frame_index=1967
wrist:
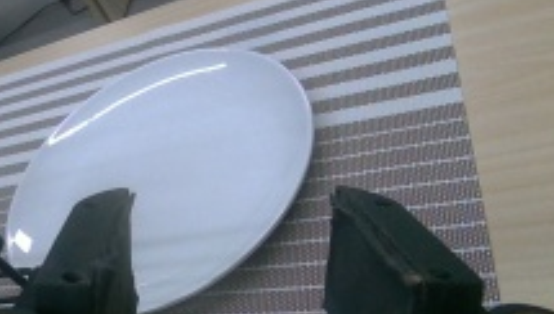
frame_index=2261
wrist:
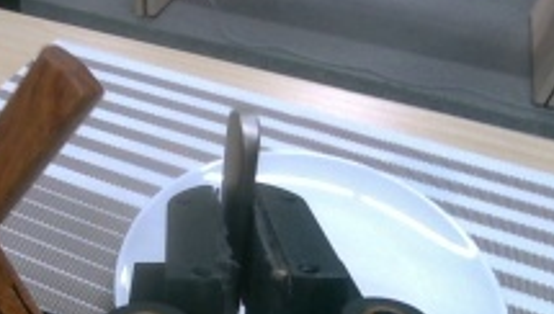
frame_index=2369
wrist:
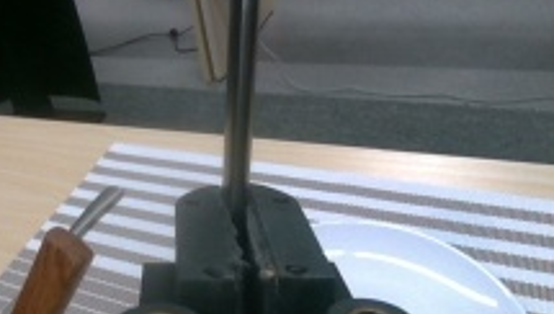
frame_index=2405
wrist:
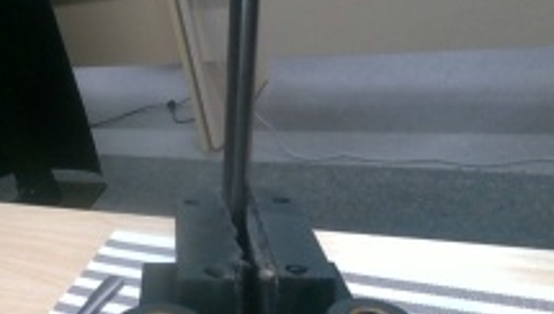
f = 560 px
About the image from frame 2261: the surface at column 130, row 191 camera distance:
352 mm
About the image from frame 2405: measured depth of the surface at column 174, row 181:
1801 mm
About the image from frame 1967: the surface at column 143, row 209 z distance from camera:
323 mm
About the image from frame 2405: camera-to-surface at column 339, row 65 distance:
2450 mm
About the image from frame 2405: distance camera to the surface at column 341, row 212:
1587 mm
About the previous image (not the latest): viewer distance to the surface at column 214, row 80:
1919 mm
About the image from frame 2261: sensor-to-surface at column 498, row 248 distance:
360 mm
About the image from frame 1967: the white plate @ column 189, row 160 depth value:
337 mm
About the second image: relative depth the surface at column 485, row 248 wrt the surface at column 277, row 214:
262 mm
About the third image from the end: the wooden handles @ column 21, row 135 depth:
119 mm
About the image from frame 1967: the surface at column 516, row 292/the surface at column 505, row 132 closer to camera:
the surface at column 516, row 292
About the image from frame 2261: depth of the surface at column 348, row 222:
349 mm
